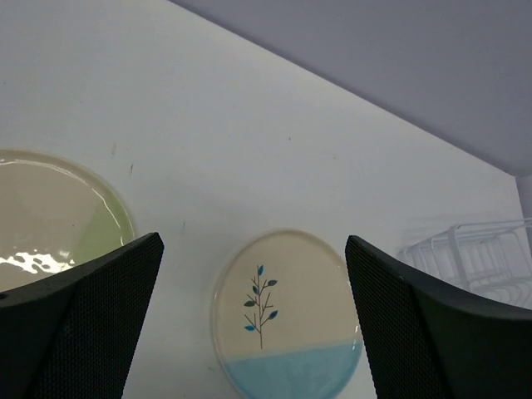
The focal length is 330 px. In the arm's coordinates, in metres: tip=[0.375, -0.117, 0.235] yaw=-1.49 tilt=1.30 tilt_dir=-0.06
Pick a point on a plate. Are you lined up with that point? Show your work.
Plate: at (287, 334)
Spot straight below the gripper: (162, 290)
Offset right in the image ≈ 0.149 m
Offset up in the image ≈ -0.040 m
Image right, in the arm's axes = (cos(yaw), sin(yaw)) = (cos(-1.49), sin(-1.49)) = (0.081, -0.997)
Image up, in the arm's axes = (-sin(yaw), cos(yaw)) = (0.997, 0.081)
Move = offset right * image right + offset up * image up = 0.149 * (0.081, -0.997) + (-0.040) * (0.997, 0.081) = (-0.028, -0.152) m
New position = tip + move = (0.375, -0.117) + (-0.028, -0.152) = (0.347, -0.269) m
Length of the move = sqrt((-0.028)^2 + (-0.152)^2) = 0.155 m
Lined up (within 0.02 m)? 0.155 >= 0.02, so no
